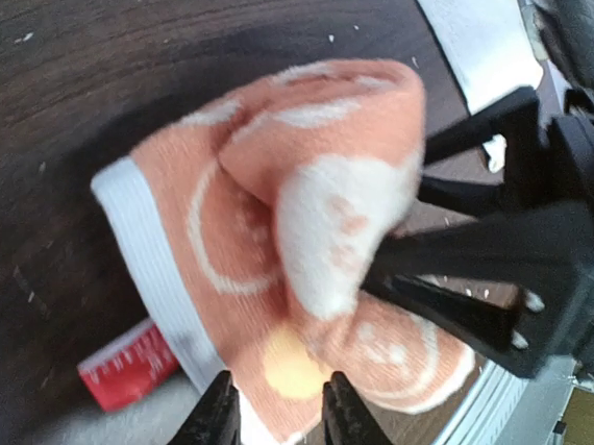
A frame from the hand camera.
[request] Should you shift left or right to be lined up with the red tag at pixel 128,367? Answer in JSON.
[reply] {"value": "left"}
